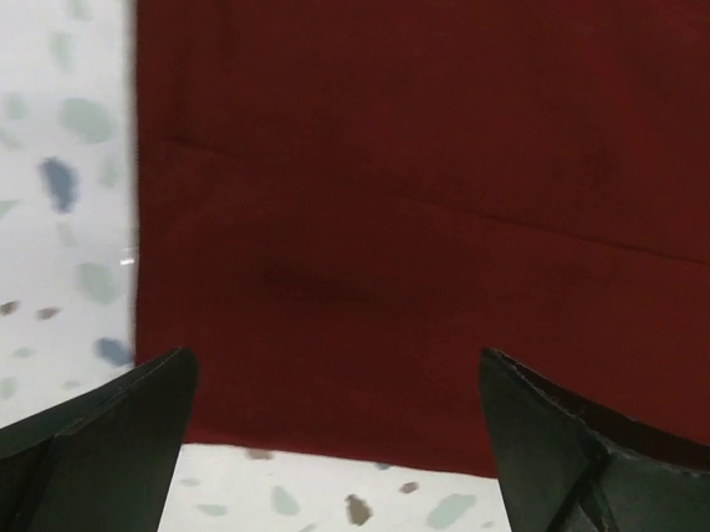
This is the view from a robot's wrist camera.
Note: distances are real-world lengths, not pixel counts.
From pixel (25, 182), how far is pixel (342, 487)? approx. 19 cm
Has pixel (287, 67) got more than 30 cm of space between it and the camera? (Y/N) N
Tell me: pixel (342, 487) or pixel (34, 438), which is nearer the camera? pixel (34, 438)
